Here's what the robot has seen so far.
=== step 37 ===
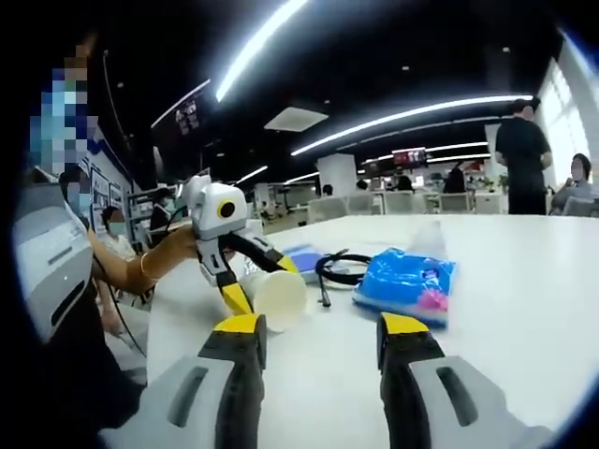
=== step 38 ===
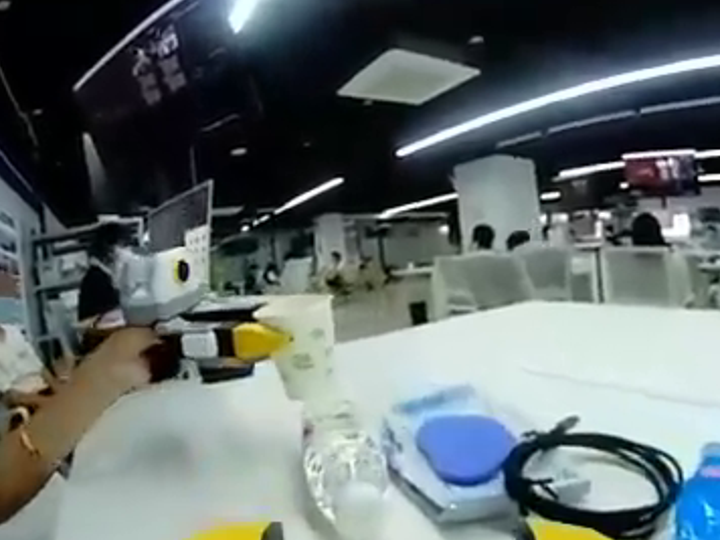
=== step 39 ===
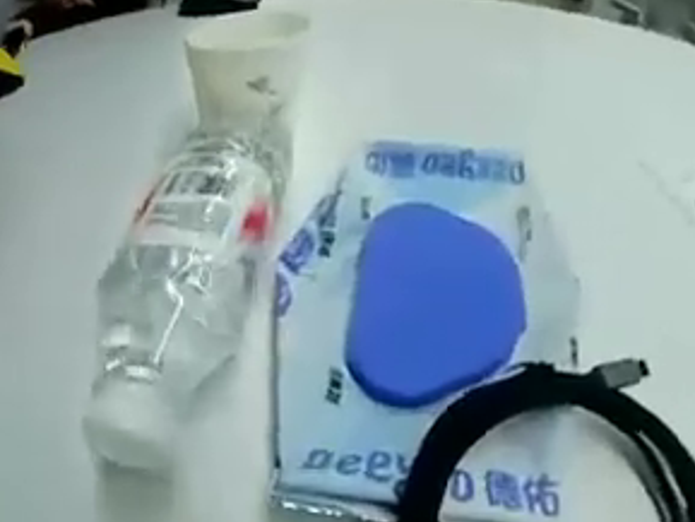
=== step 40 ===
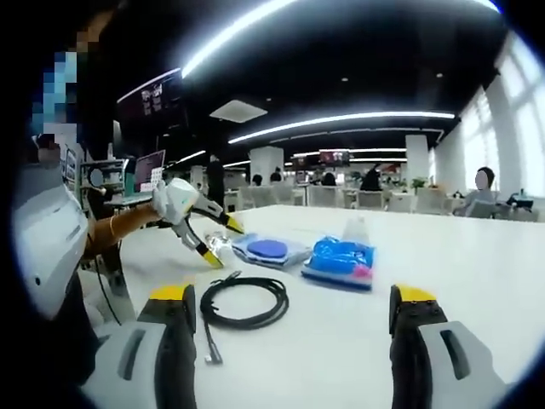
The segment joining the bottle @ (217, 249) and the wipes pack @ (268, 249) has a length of 0.13 m.
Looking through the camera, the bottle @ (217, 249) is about 0.36 m away.
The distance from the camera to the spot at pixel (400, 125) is 4.23 m.
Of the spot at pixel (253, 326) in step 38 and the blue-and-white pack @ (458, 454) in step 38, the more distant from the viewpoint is the spot at pixel (253, 326) in step 38.
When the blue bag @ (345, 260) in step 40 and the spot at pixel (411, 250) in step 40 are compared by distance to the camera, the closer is the blue bag @ (345, 260) in step 40.
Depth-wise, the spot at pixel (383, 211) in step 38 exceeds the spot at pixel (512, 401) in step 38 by 4.88 m.
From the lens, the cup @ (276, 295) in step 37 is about 0.22 m away.
